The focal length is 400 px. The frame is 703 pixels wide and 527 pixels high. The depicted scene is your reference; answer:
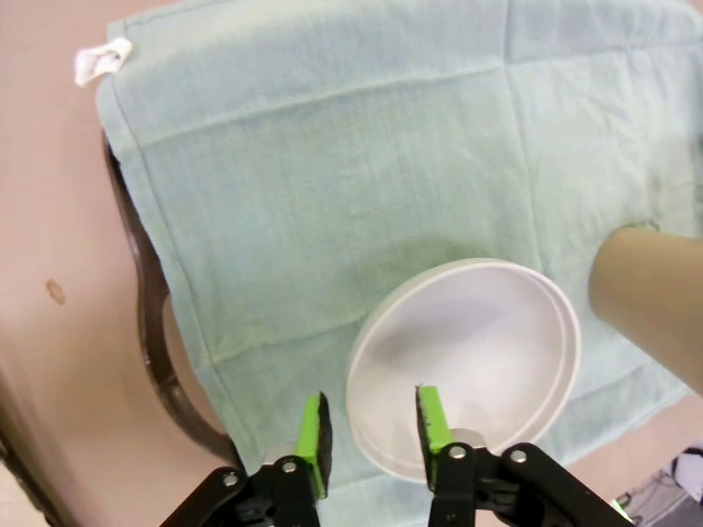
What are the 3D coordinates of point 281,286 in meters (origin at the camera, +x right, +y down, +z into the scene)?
(-0.030, 0.007, 0.190)

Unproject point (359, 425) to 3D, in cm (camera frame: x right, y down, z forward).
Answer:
(0.6, 6.4, 15.7)

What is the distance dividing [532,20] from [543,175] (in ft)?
0.29

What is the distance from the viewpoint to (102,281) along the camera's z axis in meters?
0.18

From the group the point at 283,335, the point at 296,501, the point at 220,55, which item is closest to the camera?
the point at 296,501

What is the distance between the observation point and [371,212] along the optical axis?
192 millimetres

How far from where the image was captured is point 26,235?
160 millimetres

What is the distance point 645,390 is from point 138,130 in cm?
37.3

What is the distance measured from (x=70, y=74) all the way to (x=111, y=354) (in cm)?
14.8

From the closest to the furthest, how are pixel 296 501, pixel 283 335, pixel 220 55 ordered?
pixel 296 501
pixel 220 55
pixel 283 335

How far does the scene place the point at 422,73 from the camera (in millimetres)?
179

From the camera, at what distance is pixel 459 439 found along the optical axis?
0.344 feet

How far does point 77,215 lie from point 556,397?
0.25 meters

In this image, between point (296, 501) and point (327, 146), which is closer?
point (296, 501)

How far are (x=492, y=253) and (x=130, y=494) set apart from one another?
0.902ft

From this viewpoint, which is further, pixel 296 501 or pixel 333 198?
pixel 333 198

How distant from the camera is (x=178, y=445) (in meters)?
0.21

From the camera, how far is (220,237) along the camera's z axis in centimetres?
18.1

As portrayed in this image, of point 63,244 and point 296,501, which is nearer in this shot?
point 296,501

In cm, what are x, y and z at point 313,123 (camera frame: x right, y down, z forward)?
(-1.5, -6.9, 17.7)

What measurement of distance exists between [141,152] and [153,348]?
0.10 meters

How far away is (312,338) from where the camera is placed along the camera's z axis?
19.7cm

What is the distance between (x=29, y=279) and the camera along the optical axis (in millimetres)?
166
